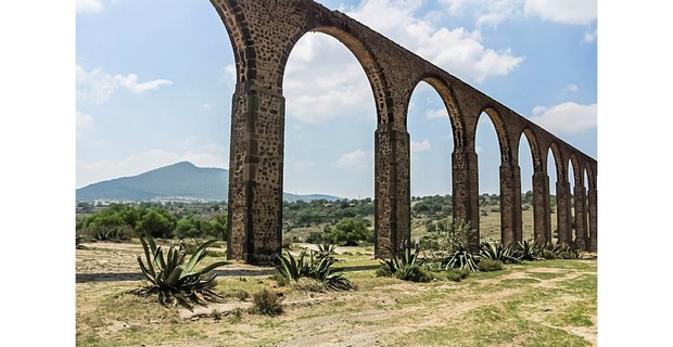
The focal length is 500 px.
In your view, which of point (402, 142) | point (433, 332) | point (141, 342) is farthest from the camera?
point (402, 142)

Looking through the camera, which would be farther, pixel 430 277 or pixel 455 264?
pixel 455 264

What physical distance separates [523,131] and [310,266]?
19.3 metres

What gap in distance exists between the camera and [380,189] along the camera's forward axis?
14.9 meters

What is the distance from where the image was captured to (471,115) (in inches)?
750

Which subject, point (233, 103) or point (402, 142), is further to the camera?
point (402, 142)

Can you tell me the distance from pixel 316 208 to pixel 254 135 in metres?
43.6

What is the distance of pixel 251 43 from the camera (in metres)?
10.5

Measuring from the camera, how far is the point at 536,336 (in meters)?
5.61

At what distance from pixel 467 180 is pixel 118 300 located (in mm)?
14993

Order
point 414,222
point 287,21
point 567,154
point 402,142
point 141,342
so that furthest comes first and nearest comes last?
point 414,222 → point 567,154 → point 402,142 → point 287,21 → point 141,342

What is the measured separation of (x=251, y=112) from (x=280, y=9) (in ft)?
8.82

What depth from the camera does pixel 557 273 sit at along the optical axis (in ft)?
38.8

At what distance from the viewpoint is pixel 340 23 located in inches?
513

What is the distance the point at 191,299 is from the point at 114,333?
1.31 m

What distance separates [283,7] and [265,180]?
406 centimetres

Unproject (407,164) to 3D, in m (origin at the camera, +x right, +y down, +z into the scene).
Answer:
(2.15, -0.28, 15.15)

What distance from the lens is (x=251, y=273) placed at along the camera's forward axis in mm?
8617

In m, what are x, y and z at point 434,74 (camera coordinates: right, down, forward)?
(3.32, -3.36, 16.97)

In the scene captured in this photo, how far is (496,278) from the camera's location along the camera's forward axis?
1051 centimetres

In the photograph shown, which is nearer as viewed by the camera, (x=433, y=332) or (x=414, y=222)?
(x=433, y=332)

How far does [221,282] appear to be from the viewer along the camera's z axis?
7.27 metres

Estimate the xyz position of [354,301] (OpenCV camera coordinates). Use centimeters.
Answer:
(24, 175, 682)
